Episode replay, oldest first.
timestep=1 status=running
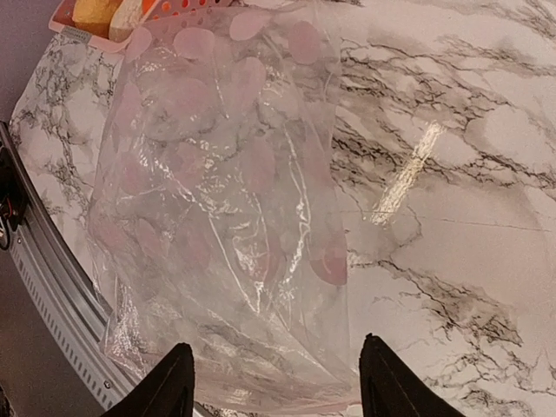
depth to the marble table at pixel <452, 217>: 18.2 cm
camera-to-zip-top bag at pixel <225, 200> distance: 22.7 cm
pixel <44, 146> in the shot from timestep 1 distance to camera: 36.1 cm
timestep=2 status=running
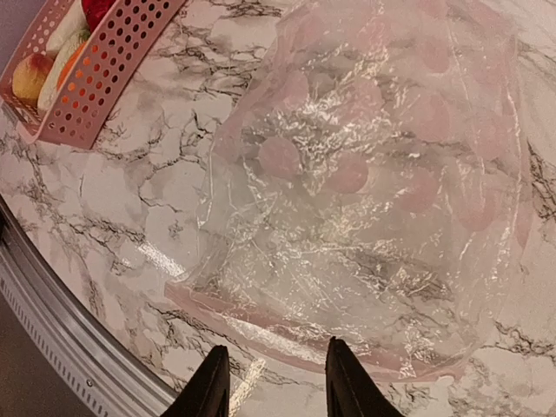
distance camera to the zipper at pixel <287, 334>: 23.0 cm
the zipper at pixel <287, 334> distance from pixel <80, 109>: 29.9 cm
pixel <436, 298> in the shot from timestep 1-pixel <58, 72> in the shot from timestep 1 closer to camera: pixel <436, 298> in the shot from timestep 1
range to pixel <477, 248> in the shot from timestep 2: 19.8 cm
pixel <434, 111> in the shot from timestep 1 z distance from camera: 19.2 cm
